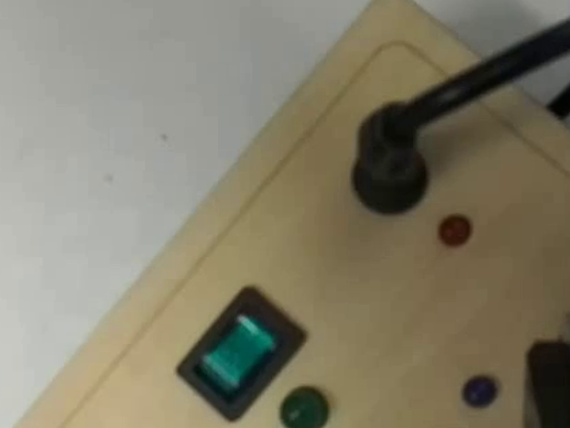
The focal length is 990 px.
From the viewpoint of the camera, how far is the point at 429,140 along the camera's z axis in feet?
0.565

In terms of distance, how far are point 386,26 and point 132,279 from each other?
0.083 metres

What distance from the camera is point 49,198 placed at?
229mm

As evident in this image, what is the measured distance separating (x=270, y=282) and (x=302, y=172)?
0.020 metres

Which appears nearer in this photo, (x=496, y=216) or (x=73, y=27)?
(x=496, y=216)

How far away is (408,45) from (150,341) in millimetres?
69

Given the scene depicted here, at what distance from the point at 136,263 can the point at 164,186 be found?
0.018 m

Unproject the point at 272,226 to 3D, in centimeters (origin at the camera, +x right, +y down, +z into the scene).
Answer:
(-0.2, 0.2, 17.7)

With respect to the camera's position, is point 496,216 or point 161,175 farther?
point 161,175

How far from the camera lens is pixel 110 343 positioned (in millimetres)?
183

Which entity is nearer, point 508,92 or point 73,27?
point 508,92

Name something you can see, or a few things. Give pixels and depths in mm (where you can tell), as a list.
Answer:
- black cable [516, 57]
- board [325, 248]: 175 mm
- green rocker switch [240, 354]: 178 mm

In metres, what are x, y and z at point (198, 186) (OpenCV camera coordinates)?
(-0.018, -0.006, 0.219)

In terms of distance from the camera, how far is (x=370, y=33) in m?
0.176

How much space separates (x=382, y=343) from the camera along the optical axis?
171 mm

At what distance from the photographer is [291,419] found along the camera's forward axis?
0.571 feet

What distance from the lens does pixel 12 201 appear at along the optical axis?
232 millimetres

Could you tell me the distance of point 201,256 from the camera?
18.0 cm
